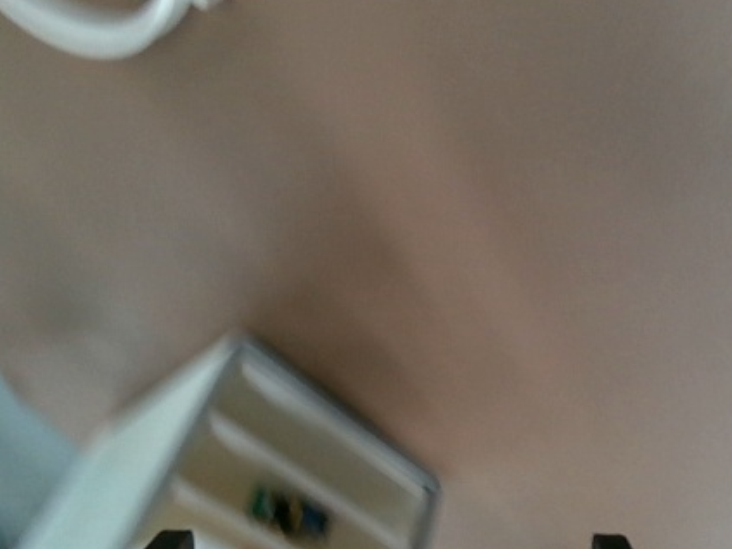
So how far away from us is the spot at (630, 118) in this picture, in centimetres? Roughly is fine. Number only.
38
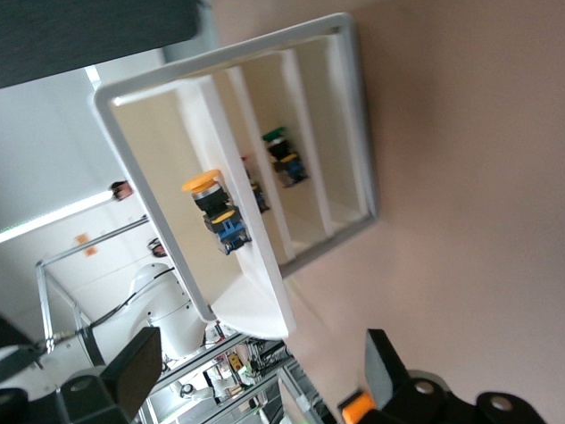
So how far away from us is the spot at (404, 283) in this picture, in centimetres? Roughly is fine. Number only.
53
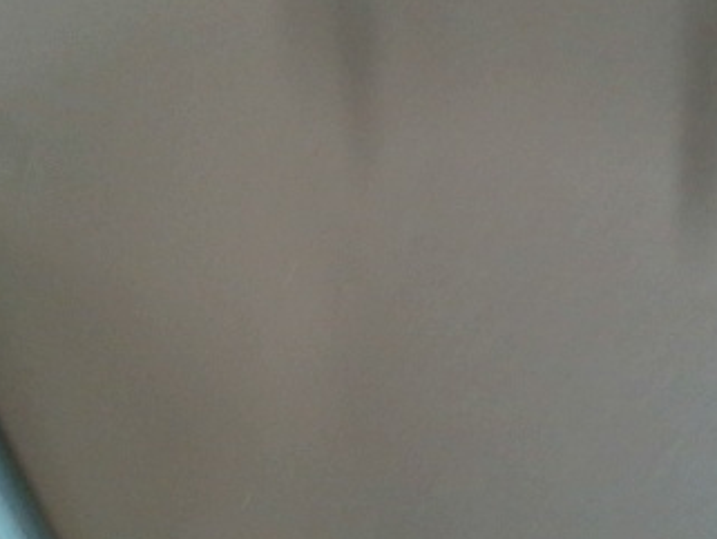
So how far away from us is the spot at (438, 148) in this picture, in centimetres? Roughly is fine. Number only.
25
